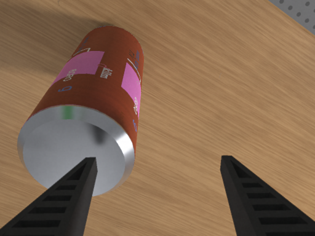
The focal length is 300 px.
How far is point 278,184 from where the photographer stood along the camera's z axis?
12.74 inches

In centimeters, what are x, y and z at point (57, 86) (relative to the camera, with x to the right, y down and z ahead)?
(-4.7, -1.5, 14.1)

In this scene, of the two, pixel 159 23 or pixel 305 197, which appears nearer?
pixel 159 23

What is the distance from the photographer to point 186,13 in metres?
0.228

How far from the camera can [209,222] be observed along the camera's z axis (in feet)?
1.171

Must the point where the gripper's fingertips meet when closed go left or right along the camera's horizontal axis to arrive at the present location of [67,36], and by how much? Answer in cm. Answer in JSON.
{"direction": "left", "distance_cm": 7.2}

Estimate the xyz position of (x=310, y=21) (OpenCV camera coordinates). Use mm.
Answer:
(587, -370, 1134)

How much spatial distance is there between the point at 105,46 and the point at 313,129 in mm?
216

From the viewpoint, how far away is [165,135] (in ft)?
0.946

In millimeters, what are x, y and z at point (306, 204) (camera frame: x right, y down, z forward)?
(172, 100, 341)

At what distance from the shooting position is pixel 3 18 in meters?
0.229

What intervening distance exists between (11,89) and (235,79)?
7.79 inches

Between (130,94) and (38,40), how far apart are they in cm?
12.5

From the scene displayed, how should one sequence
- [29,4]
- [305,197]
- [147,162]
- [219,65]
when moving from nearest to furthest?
[29,4], [219,65], [147,162], [305,197]

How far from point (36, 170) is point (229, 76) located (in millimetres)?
179

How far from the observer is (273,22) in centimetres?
23.2

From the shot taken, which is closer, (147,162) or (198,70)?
(198,70)

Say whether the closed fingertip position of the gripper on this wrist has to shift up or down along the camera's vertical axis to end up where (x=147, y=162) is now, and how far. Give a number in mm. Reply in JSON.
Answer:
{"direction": "down", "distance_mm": 28}

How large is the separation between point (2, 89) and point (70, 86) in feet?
0.519

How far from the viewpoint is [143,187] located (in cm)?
32.5

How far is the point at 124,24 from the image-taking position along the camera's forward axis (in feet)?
0.761

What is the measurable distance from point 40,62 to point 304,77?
226 millimetres

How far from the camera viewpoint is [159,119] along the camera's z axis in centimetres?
27.9

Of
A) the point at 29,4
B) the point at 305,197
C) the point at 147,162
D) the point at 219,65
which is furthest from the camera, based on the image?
the point at 305,197

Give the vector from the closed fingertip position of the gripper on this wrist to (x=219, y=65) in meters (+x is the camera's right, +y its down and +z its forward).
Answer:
(0.052, -0.063, 0.129)

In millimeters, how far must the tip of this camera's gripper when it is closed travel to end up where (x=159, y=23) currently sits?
144

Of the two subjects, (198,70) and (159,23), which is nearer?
(159,23)
